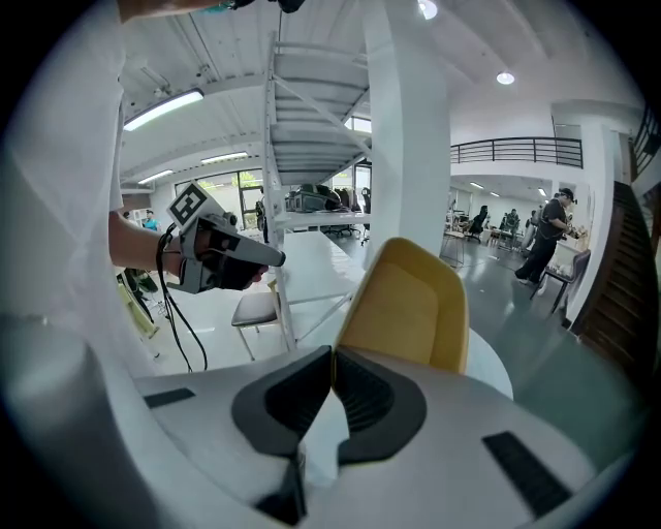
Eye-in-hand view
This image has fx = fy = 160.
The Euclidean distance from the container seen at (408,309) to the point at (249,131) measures 438.1 cm.
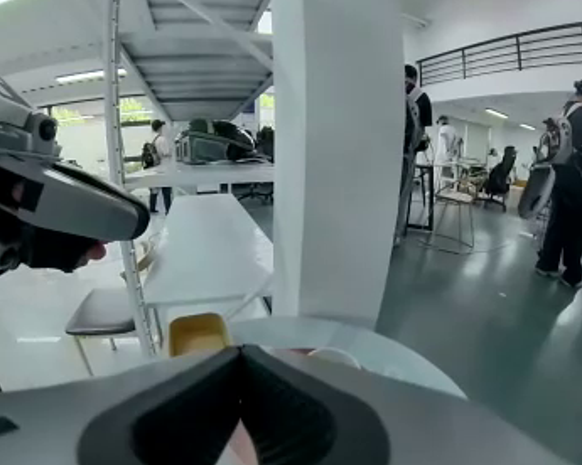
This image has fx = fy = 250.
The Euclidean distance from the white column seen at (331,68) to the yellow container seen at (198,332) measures 61.9 cm.
